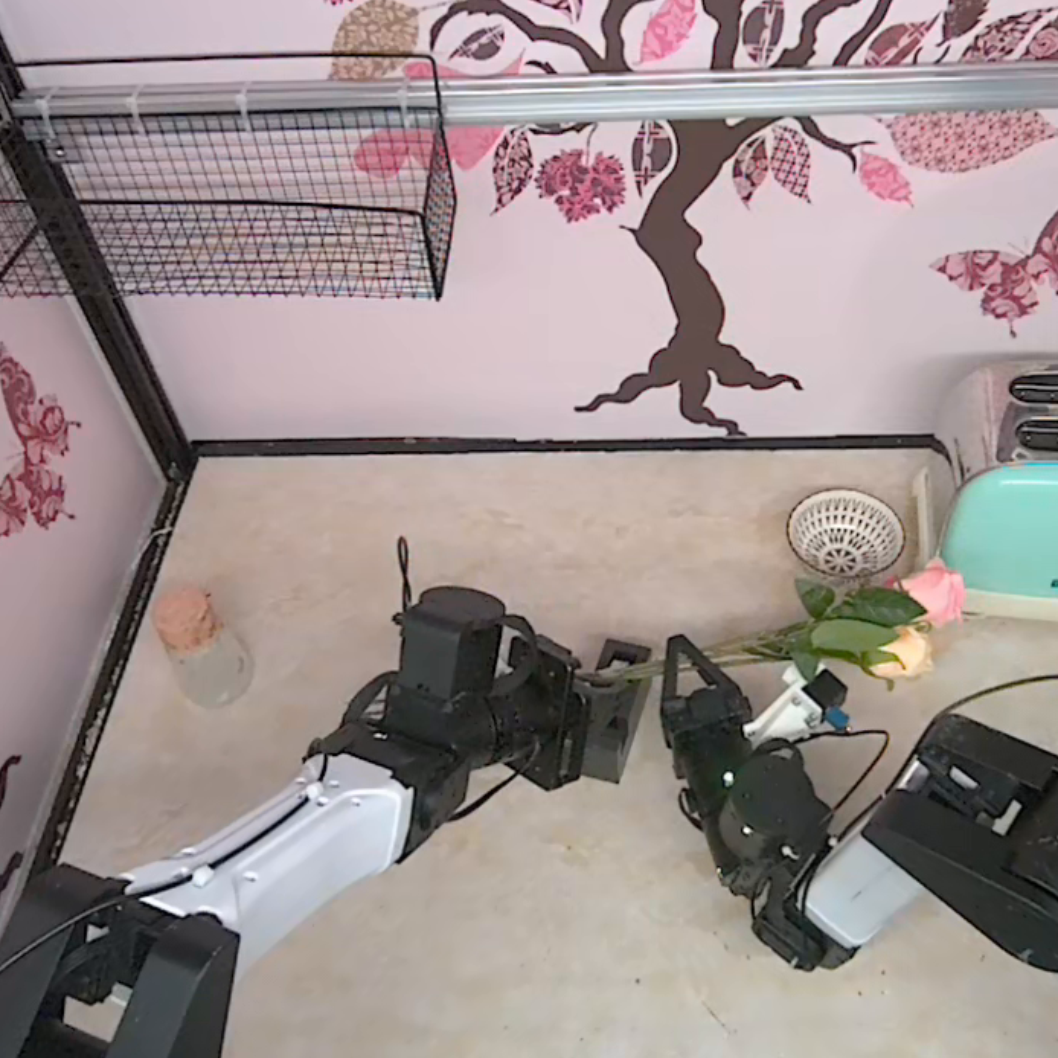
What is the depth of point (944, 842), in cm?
58.4
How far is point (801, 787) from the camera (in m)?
0.75
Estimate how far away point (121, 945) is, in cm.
47.9
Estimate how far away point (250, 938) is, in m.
0.51
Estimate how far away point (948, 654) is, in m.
1.06
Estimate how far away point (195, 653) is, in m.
0.98
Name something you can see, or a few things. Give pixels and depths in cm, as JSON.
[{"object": "glass jar with cork", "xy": [214, 663], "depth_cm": 98.4}, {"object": "white patterned bowl", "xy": [843, 529], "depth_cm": 112.8}, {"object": "mint green toaster", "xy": [1057, 520], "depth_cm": 101.6}]
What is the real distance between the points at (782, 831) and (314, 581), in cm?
60.1
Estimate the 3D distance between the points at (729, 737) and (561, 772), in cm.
13.3
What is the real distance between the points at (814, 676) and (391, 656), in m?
0.34
